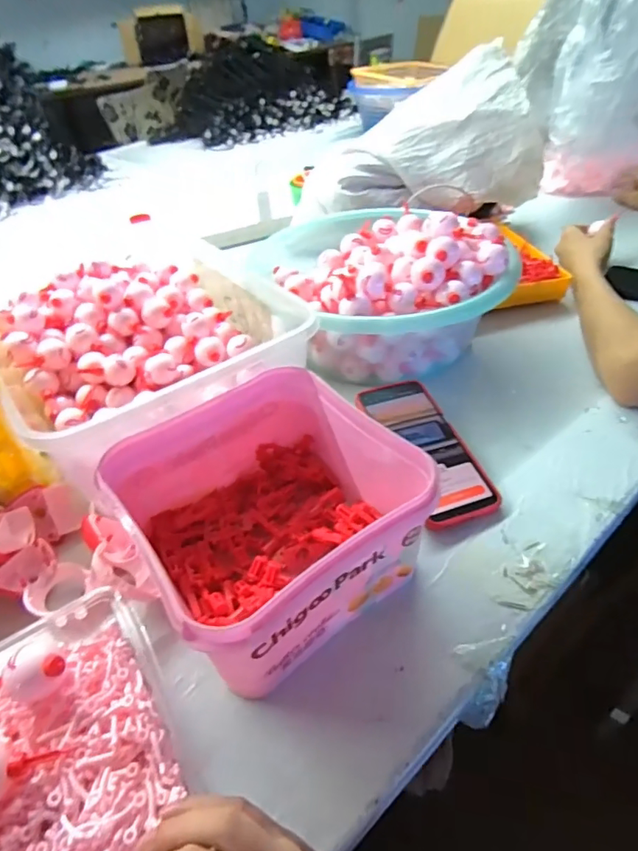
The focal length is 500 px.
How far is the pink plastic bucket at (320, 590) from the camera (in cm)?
39.2
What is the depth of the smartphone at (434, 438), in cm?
48.2
